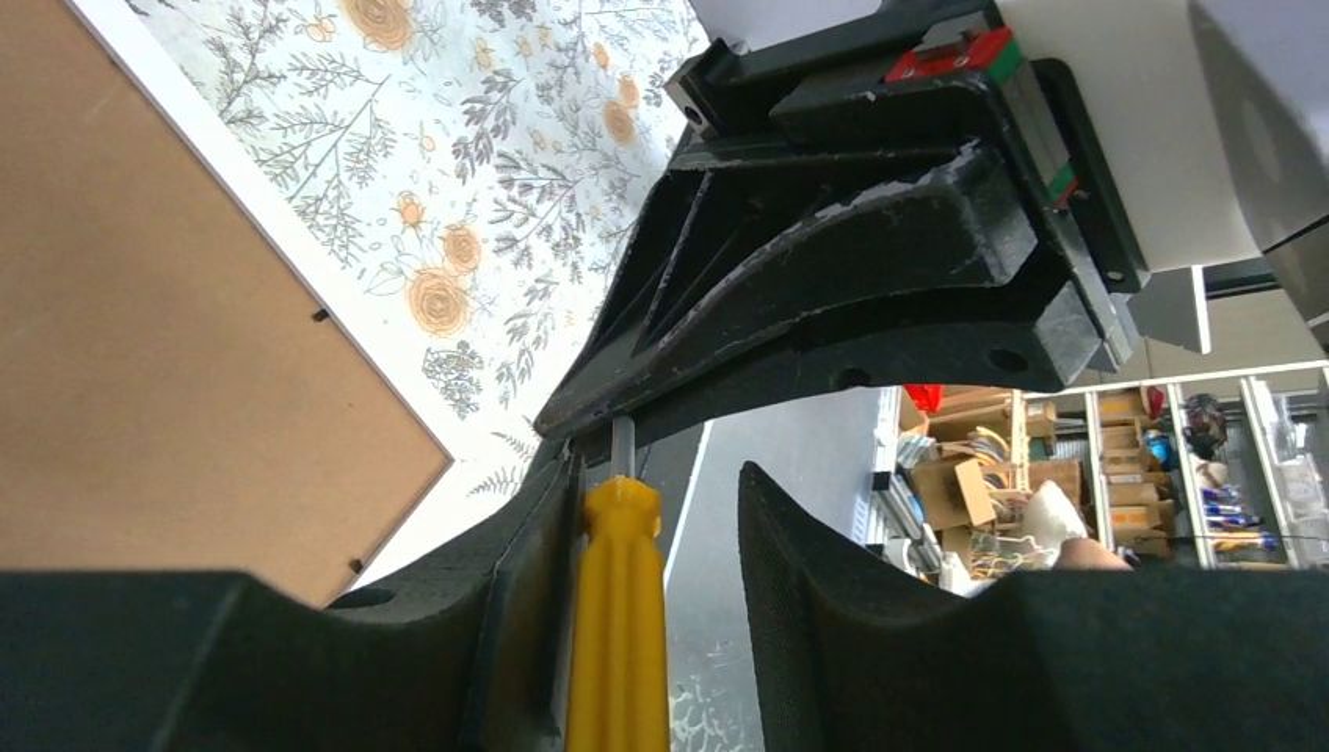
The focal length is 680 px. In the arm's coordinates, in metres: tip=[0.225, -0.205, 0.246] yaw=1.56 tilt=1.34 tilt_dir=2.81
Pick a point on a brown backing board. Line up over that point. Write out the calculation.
Brown backing board: at (213, 445)
Where the gripper would land: (239, 521)
Error right in the picture ≈ -0.016 m
Error up in the picture ≈ 0.029 m
Picture right, in the arm's axes = (cos(yaw), sin(yaw)) = (cos(1.56), sin(1.56)) = (0.011, 1.000)
Picture up, in the arm's axes = (-sin(yaw), cos(yaw)) = (-1.000, 0.011)
Move = error right × picture right + error up × picture up = -0.016 × (0.011, 1.000) + 0.029 × (-1.000, 0.011) = (-0.029, -0.016) m
Goal = tip + move = (0.225, -0.205) + (-0.029, -0.016) = (0.196, -0.221) m
Length of the move = √((-0.029)² + (-0.016)²) = 0.033 m
Lined up already (within 0.02 m)? 0.033 ≥ 0.02, so no
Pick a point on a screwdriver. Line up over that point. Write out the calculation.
Screwdriver: at (621, 682)
Where the gripper would land: (239, 521)
Error right in the picture ≈ -0.034 m, after correcting for the viewing angle (in raw pixels, the point is right of the landing spot)
Error up in the picture ≈ -0.039 m
Picture right, in the arm's axes = (cos(yaw), sin(yaw)) = (cos(1.56), sin(1.56)) = (0.011, 1.000)
Picture up, in the arm's axes = (-sin(yaw), cos(yaw)) = (-1.000, 0.011)
Move = error right × picture right + error up × picture up = -0.034 × (0.011, 1.000) + (-0.039) × (-1.000, 0.011) = (0.039, -0.034) m
Goal = tip + move = (0.225, -0.205) + (0.039, -0.034) = (0.264, -0.239) m
Length of the move = √(0.039² + (-0.034)²) = 0.052 m
Lined up already (within 0.02 m)? 0.052 ≥ 0.02, so no
